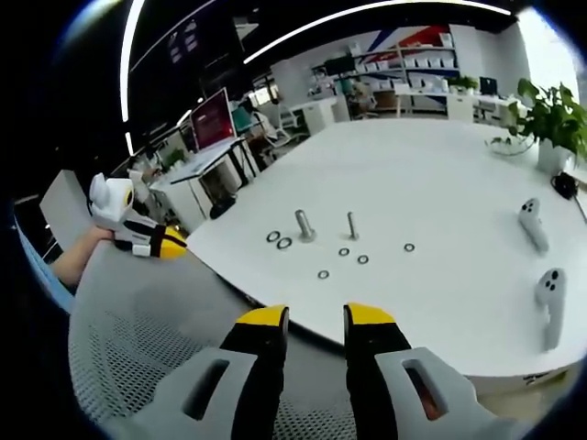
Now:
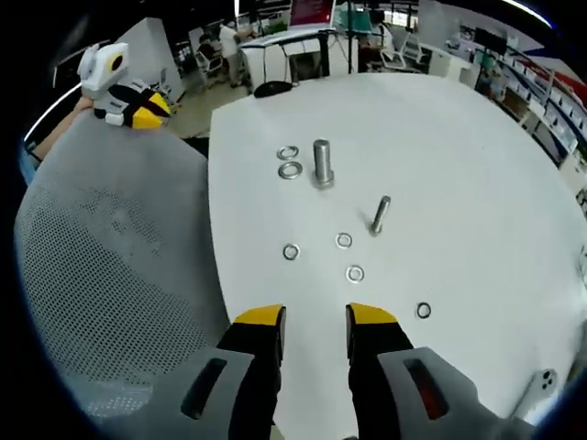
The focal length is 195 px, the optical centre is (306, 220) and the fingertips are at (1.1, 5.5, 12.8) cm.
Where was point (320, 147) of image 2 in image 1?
[299, 214]
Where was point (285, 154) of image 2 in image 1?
[272, 238]
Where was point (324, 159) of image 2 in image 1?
[304, 222]
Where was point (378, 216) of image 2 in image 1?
[352, 229]
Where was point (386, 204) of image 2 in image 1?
[352, 217]
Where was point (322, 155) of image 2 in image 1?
[302, 219]
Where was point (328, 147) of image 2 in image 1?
[303, 212]
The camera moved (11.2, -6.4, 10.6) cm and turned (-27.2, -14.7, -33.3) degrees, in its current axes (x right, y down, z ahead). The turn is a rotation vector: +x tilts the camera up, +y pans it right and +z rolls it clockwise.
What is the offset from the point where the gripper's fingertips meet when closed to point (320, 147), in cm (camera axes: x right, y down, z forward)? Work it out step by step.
In image 1: (299, 214)
Lens distortion: small
With the camera's turn undone = (299, 214) rotated by (27.2, 14.7, 33.3) degrees = (386, 128)
Parallax in x = 386 - 320 = 66 px
Pixels from centre = 386 - 306 = 80 px
Depth = (focal length * move right - pixels from centre * move ahead) / parallax = (195 * 11.2 - 80 * 10.6) / 66 = (2184 - 848) / 66 = 1336 / 66 = 20.2 cm
Right of the camera: about 1.5 cm
Down from the camera: about -8.0 cm
Offset = (right, down, depth) - fingertips = (1.5, -8.0, 20.2) - (1.1, 5.5, 12.8) = (0.4, -13.5, 7.4) cm
Between the fingers? no
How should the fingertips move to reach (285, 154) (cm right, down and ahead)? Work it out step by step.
In image 1: (272, 238)
Lens distortion: small
With the camera's turn undone = (272, 238) rotated by (27.2, 14.7, 33.3) degrees = (343, 138)
Parallax in x = 343 - 285 = 58 px
Pixels from centre = 343 - 306 = 37 px
Depth = (focal length * move right - pixels from centre * move ahead) / parallax = (195 * 11.2 - 37 * 10.6) / 58 = (2184 - 392.2) / 58 = 1791.8 / 58 = 30.9 cm
Right of the camera: about -3.5 cm
Down from the camera: about -10.9 cm
Offset = (right, down, depth) - fingertips = (-3.5, -10.9, 30.9) - (1.1, 5.5, 12.8) = (-4.6, -16.4, 18.1) cm
Between the fingers? no
